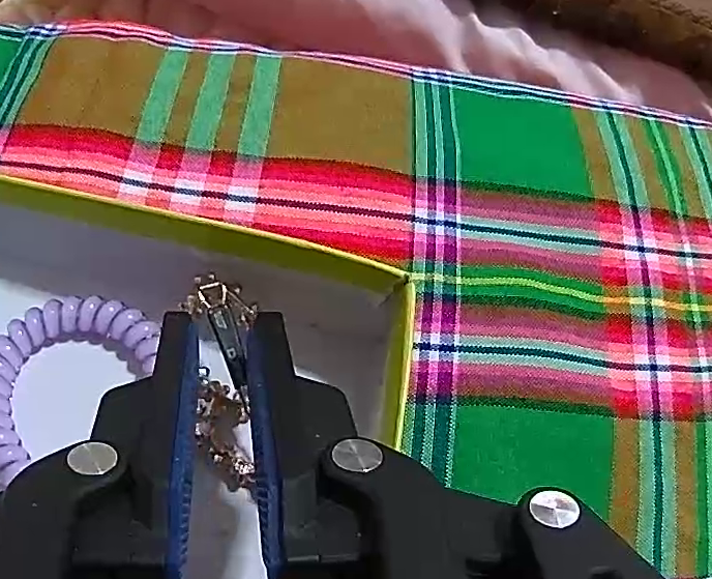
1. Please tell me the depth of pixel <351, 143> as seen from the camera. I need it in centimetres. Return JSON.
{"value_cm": 18.6}
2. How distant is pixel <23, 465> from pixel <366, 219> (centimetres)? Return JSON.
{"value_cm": 10.8}
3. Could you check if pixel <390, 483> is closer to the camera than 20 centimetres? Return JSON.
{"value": true}
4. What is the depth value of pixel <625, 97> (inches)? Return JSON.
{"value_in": 11.2}
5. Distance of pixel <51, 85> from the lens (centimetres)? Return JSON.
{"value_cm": 18.5}
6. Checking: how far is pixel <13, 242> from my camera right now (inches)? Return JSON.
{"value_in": 5.7}
